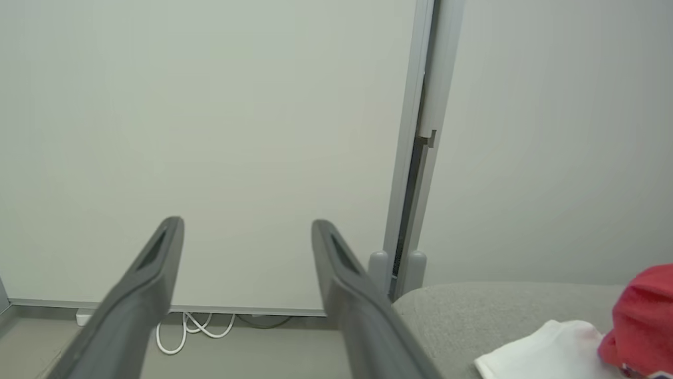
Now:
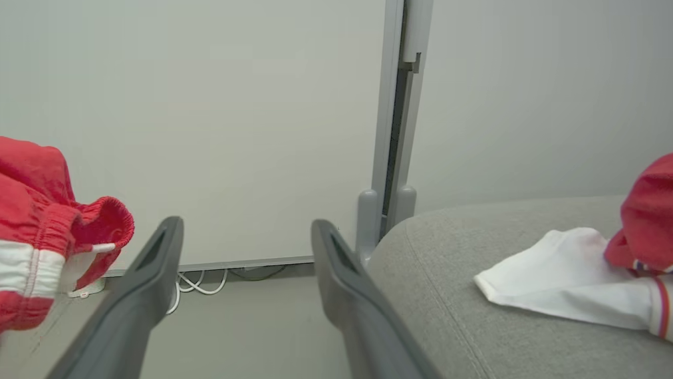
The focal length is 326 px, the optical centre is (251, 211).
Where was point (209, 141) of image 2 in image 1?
[232, 192]
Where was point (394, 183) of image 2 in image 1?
[405, 248]
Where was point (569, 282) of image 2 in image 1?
[563, 375]
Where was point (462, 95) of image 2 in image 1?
[474, 171]
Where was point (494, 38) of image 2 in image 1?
[506, 123]
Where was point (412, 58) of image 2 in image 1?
[428, 134]
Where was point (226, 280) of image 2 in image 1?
[233, 325]
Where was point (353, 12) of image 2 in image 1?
[375, 91]
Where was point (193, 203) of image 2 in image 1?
[204, 245]
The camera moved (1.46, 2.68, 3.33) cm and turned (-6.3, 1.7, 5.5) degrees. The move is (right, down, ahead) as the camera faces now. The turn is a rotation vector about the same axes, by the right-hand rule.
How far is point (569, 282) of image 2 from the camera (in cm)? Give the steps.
Match in image 1: (563, 375)
Lens distortion: too large to triangulate
Depth ≈ 24.9 cm
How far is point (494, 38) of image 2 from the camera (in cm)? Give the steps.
Match in image 1: (506, 123)
Lens distortion: too large to triangulate
Depth ≈ 54.5 cm
